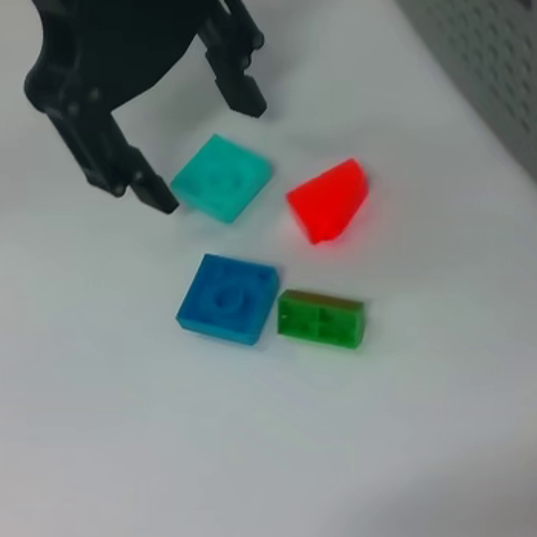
Question: At what distance from the camera does the red block @ (x=326, y=204) appear? Answer in cm. Number only.
Answer: 37.1

Question: At what distance from the camera does the blue block @ (x=230, y=296) appear? Answer in cm. Number only.
Answer: 36.4

Question: the red block @ (x=326, y=204) how wide
Answer in cm. Number only.
Answer: 3.3

Question: How wide do my fingers need to spread to hold the blue block @ (x=230, y=296)? Answer in cm. Number only.
Answer: 3.3

Question: Taking depth into account, what's the distance between the blue block @ (x=230, y=296) and the red block @ (x=326, y=204)? Answer in cm. Number only.
Answer: 5.3

